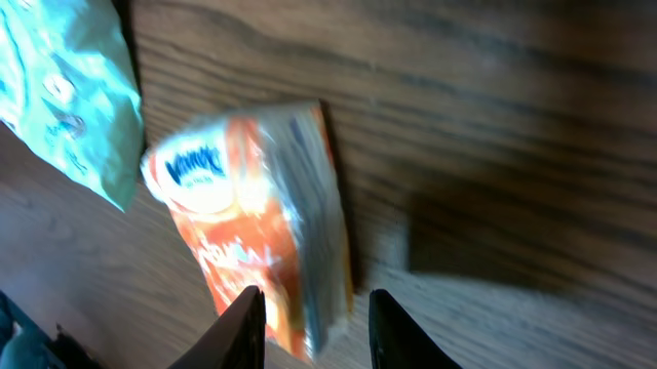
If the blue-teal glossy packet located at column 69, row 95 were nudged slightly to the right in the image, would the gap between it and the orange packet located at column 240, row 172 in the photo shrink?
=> yes
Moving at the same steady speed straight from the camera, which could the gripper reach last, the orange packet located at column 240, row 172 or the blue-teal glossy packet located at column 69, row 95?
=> the blue-teal glossy packet
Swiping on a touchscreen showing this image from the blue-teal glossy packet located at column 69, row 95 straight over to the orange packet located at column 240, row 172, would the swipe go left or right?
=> right
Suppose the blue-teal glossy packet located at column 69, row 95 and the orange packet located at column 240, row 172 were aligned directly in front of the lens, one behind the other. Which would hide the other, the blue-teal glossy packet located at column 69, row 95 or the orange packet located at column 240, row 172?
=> the orange packet
